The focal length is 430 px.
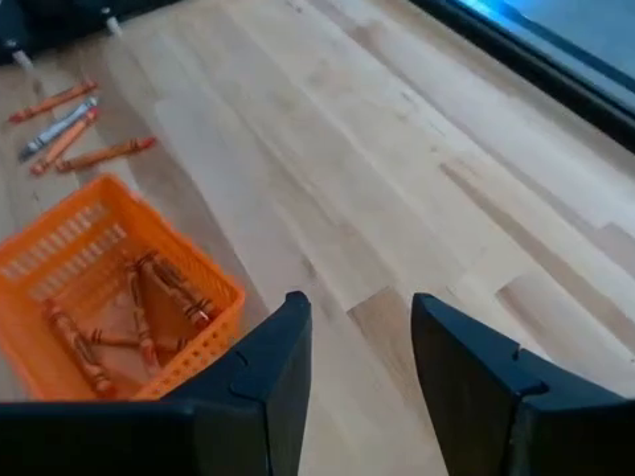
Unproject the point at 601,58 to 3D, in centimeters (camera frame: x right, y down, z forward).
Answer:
(118.7, -75.0, 174.8)

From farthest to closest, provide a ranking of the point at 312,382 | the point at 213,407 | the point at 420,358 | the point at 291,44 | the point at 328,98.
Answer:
the point at 291,44 → the point at 328,98 → the point at 312,382 → the point at 420,358 → the point at 213,407

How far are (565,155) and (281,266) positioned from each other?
25.3 centimetres

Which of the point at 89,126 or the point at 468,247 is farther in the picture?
the point at 89,126

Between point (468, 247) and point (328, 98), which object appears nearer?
point (468, 247)

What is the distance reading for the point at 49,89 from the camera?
461 mm

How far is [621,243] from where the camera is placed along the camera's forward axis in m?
0.301

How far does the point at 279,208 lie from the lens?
13.65 inches

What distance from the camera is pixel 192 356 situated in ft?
0.772

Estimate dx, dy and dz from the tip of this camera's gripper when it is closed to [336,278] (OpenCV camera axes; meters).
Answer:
(0.001, 0.010, 0.198)

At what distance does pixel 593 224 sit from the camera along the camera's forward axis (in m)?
0.313

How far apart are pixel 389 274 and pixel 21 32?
487 millimetres

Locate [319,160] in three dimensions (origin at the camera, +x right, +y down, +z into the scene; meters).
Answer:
(0.002, -0.067, 0.371)

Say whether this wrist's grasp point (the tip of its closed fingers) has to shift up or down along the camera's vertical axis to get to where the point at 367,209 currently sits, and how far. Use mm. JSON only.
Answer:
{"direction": "up", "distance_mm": 41}

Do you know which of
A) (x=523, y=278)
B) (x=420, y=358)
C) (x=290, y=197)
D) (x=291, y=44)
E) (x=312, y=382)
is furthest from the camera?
(x=291, y=44)

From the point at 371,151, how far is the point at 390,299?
0.463ft

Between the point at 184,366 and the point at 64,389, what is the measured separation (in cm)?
7.8

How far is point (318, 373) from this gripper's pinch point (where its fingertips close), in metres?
0.176

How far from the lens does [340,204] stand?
1.126 feet

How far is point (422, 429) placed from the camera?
248mm

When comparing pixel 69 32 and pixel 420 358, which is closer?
pixel 420 358

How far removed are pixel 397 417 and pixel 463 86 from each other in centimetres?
31.1

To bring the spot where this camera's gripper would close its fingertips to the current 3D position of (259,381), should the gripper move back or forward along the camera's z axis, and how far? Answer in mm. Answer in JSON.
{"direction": "back", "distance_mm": 47}

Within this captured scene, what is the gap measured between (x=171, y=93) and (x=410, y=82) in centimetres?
24.2

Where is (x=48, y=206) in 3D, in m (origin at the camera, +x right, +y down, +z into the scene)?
(-0.230, -0.027, 0.369)

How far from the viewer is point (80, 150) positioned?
406 mm

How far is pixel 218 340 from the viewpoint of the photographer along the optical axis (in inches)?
10.15
